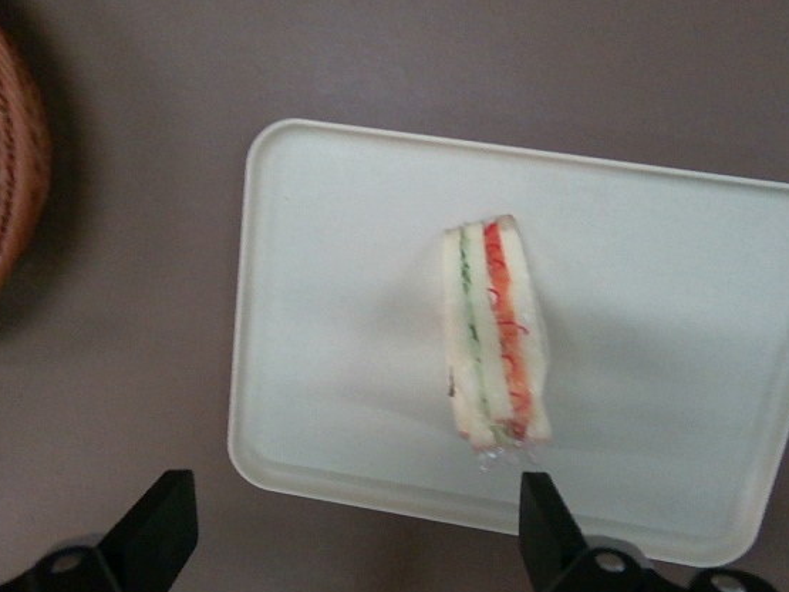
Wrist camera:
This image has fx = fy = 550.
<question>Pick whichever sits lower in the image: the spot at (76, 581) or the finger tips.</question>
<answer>the spot at (76, 581)</answer>
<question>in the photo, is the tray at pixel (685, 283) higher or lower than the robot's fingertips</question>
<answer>higher</answer>
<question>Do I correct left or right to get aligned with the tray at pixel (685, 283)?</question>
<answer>right</answer>
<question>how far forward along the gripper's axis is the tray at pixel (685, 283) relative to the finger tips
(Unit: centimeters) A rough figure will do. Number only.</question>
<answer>20</answer>
